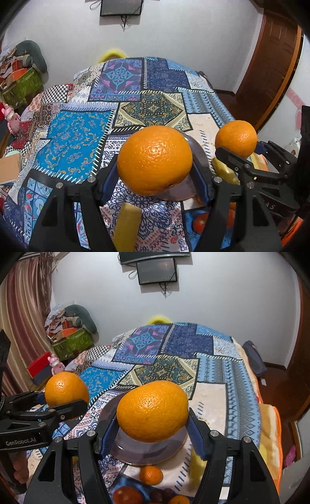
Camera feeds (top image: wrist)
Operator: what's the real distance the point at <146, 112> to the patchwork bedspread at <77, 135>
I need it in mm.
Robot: 226 millimetres
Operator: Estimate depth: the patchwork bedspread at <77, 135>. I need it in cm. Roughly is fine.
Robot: Maybe 27 centimetres.
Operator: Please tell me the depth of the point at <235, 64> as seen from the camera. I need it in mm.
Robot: It's about 1476 millimetres away.
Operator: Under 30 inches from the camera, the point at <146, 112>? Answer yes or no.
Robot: Yes
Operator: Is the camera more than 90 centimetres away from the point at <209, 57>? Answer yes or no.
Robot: Yes
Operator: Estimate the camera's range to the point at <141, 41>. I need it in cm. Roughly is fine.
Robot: 105 centimetres, roughly.
